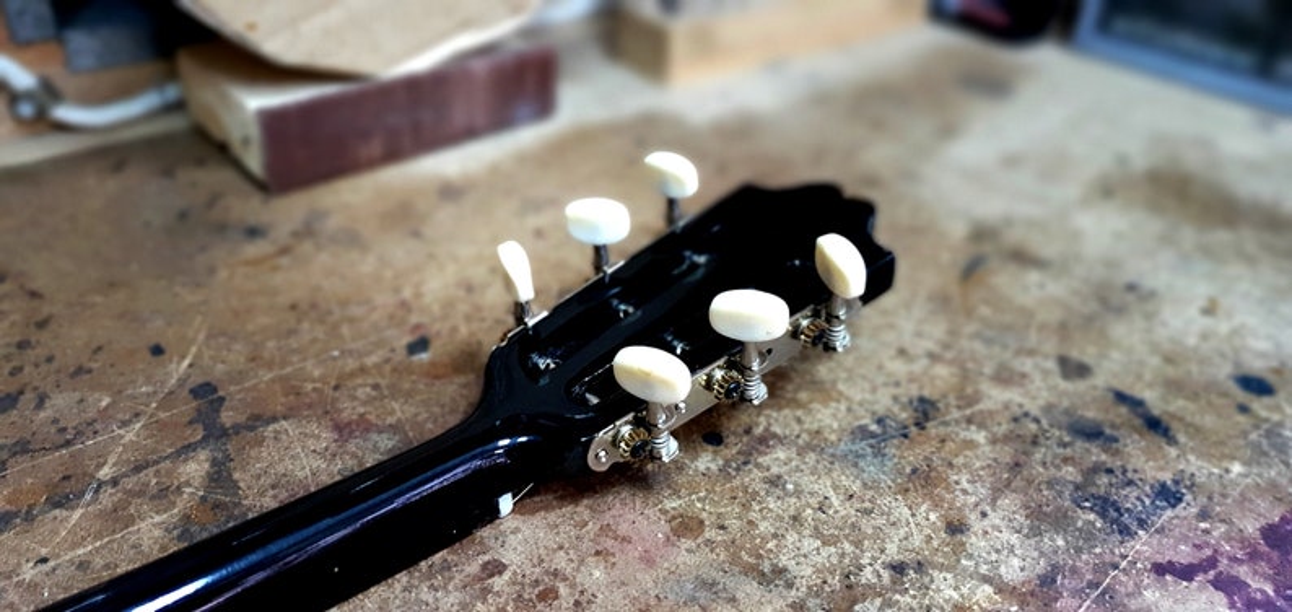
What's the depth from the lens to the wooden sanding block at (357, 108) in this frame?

629 mm.

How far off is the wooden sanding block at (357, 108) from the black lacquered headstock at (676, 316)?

226 mm.

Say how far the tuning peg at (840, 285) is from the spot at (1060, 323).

158 mm.

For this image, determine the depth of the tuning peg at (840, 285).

438 mm.

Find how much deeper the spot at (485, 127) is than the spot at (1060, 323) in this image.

116 mm.

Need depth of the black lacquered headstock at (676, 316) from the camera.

464 mm.

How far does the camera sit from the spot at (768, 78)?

774 mm.

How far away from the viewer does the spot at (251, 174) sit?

626 mm.

